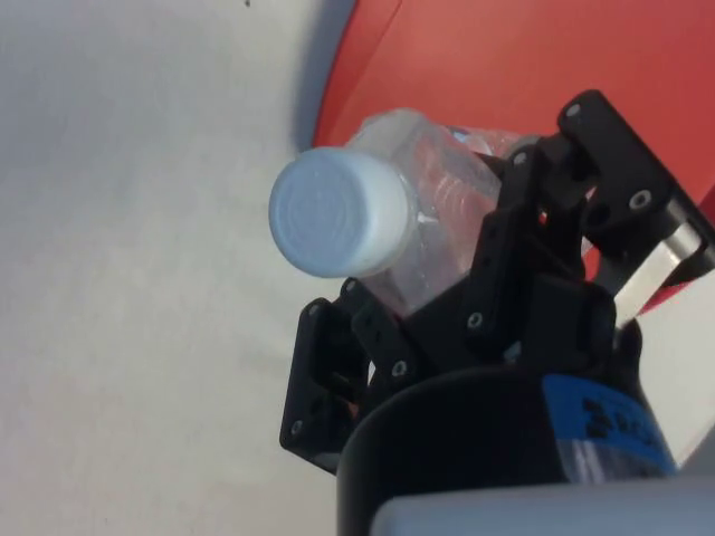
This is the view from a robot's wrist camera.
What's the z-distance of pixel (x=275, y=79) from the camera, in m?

0.392 meters

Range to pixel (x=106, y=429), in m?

0.474 meters

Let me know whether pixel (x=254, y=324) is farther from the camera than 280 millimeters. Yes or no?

yes

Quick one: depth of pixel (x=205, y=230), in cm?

42.4 centimeters

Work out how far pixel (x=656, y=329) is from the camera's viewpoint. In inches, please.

24.8 inches

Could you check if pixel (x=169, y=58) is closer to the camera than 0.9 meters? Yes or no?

yes

